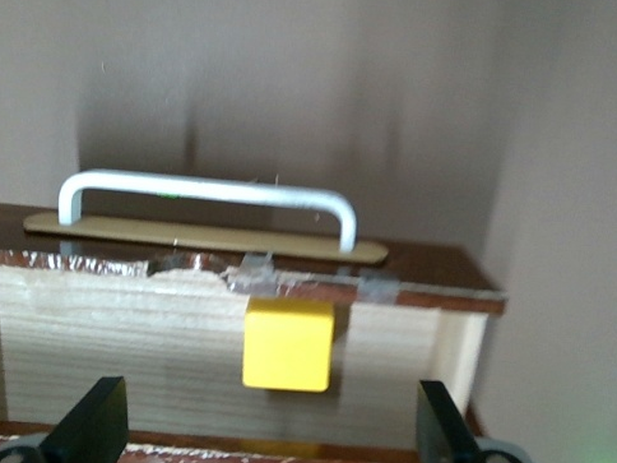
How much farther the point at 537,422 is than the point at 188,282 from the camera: 0.19 m.
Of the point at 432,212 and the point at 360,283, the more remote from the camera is the point at 432,212.
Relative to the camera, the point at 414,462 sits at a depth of 0.27 m.
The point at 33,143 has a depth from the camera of 0.42 m.
